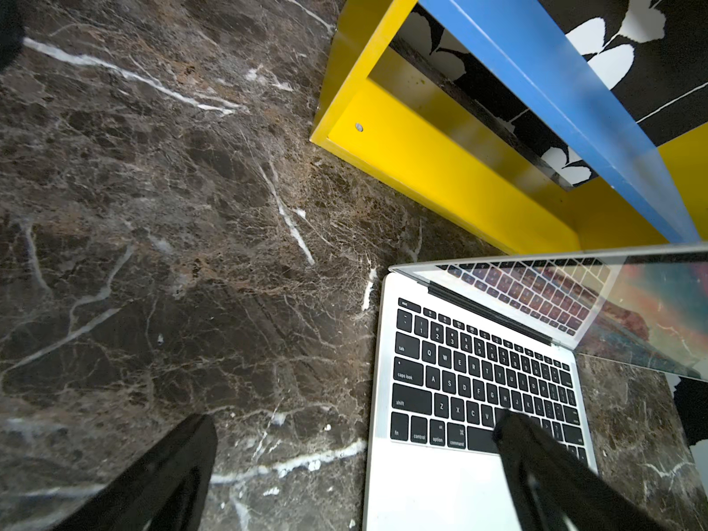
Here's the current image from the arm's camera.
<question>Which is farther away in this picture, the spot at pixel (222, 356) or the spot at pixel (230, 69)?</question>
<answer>The spot at pixel (230, 69)</answer>
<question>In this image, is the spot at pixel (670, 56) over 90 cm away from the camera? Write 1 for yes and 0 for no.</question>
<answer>0</answer>
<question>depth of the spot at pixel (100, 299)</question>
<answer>15.7 cm</answer>
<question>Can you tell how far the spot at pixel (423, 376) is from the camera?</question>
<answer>24.6 cm</answer>
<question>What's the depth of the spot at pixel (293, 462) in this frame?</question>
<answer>18.1 cm</answer>
